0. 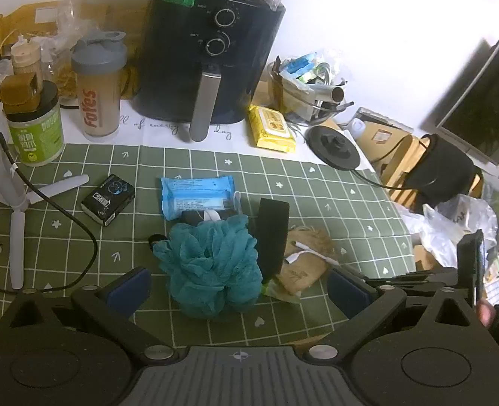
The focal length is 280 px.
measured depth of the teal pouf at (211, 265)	0.299 m.
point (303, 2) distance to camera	0.663 m.
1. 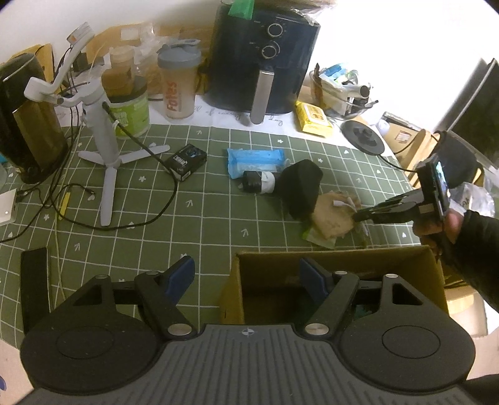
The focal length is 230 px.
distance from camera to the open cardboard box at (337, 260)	0.223 m.
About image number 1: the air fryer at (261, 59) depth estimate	0.432 m.
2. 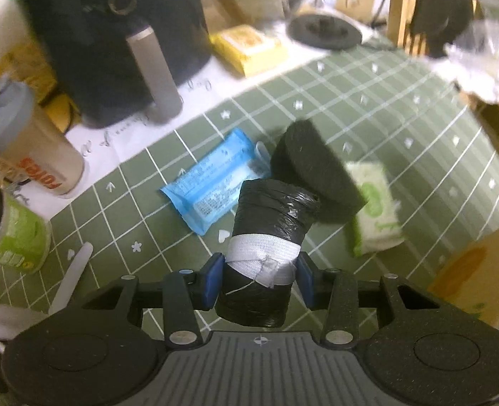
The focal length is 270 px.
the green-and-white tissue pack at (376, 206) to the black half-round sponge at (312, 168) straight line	0.093 m.
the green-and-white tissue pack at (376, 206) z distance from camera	0.275 m.
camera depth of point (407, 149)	0.326 m.
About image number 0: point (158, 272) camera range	0.356 m.
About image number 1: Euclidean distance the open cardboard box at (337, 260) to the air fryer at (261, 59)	0.438 m.
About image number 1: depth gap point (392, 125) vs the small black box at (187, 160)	0.504 m.
